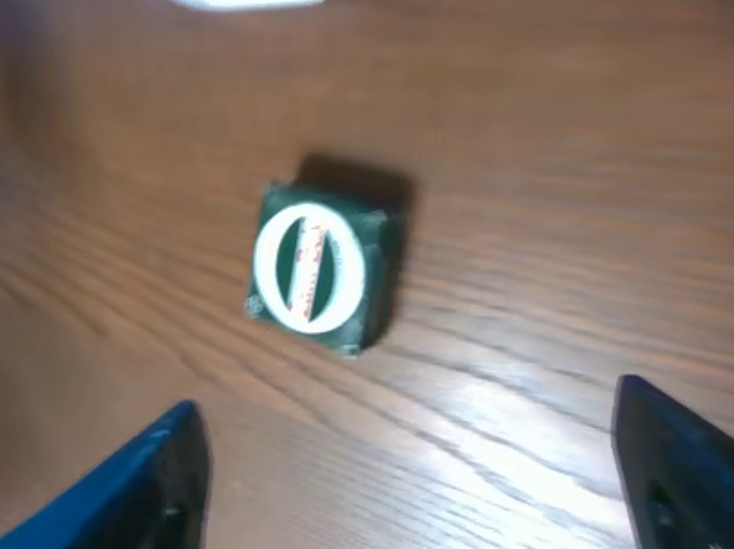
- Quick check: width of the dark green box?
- The physical width of the dark green box comes out to 65mm.
